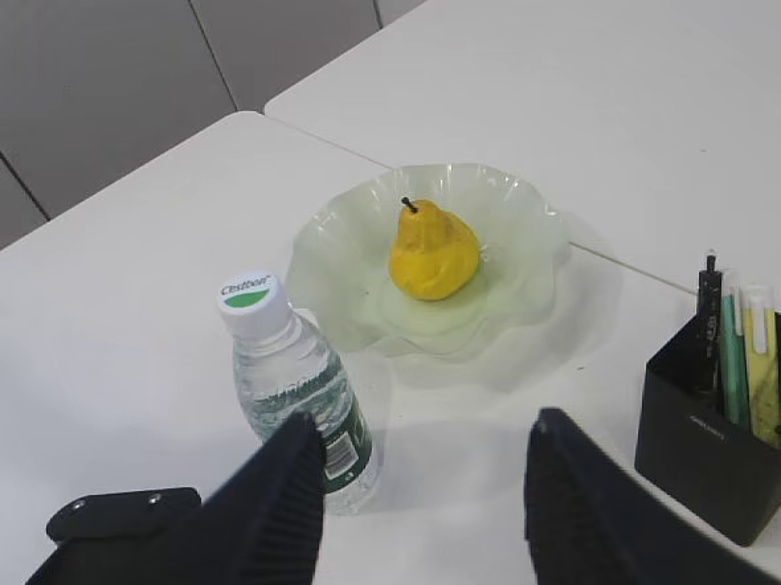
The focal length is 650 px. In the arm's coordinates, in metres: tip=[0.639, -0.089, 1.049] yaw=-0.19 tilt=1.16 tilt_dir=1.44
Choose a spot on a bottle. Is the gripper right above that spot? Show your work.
Bottle: at (289, 371)
Where the gripper would land: below the picture
Error right in the picture ≈ -0.087 m
Error up in the picture ≈ 0.133 m
Picture right, in the arm's axes = (cos(yaw), sin(yaw)) = (cos(-0.19), sin(-0.19)) = (0.982, -0.189)
Picture up, in the arm's axes = (-sin(yaw), cos(yaw)) = (0.189, 0.982)
Move = error right · picture right + error up · picture up = -0.087 · (0.982, -0.189) + 0.133 · (0.189, 0.982) = (-0.060, 0.147) m
New position = tip + move = (0.639, -0.089) + (-0.060, 0.147) = (0.579, 0.058) m
Distance to move = √((-0.060)² + 0.147²) = 0.159 m
Lined up (within 0.02 m)? 0.159 ≥ 0.02, so no
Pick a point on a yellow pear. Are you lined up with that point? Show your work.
Yellow pear: at (433, 261)
Where the gripper would land: below the picture
Error right in the picture ≈ -0.019 m
Error up in the picture ≈ 0.288 m
Picture right, in the arm's axes = (cos(yaw), sin(yaw)) = (cos(-0.19), sin(-0.19)) = (0.982, -0.189)
Picture up, in the arm's axes = (-sin(yaw), cos(yaw)) = (0.189, 0.982)
Move = error right · picture right + error up · picture up = -0.019 · (0.982, -0.189) + 0.288 · (0.189, 0.982) = (0.036, 0.286) m
New position = tip + move = (0.639, -0.089) + (0.036, 0.286) = (0.675, 0.197) m
Distance to move = √(0.036² + 0.286²) = 0.288 m
Lined up (within 0.02 m)? 0.288 ≥ 0.02, so no
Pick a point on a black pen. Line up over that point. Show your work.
Black pen: at (710, 277)
Where the gripper would land: below the picture
Error right in the picture ≈ 0.134 m
Error up in the picture ≈ 0.167 m
Picture right, in the arm's axes = (cos(yaw), sin(yaw)) = (cos(-0.19), sin(-0.19)) = (0.982, -0.189)
Picture up, in the arm's axes = (-sin(yaw), cos(yaw)) = (0.189, 0.982)
Move = error right · picture right + error up · picture up = 0.134 · (0.982, -0.189) + 0.167 · (0.189, 0.982) = (0.163, 0.139) m
New position = tip + move = (0.639, -0.089) + (0.163, 0.139) = (0.802, 0.050) m
Distance to move = √(0.163² + 0.139²) = 0.214 m
Lined up already (within 0.02 m)? 0.214 ≥ 0.02, so no
